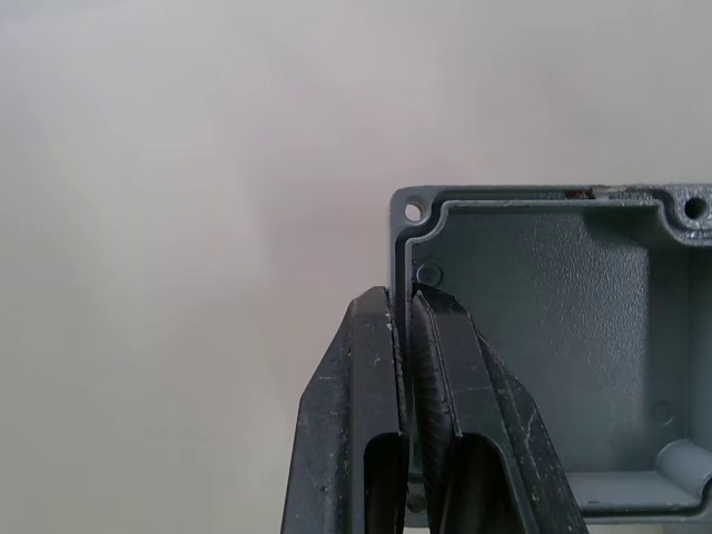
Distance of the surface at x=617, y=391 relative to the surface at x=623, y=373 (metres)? I'd say 0.004m.
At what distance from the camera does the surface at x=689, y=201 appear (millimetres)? Estimated at 89mm.
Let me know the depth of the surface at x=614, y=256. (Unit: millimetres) I'd say 99mm.
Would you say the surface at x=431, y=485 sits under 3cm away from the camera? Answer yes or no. No
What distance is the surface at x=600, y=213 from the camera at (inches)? Roughly 3.8in from the viewpoint.
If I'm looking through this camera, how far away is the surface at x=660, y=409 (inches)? 4.0in from the camera.
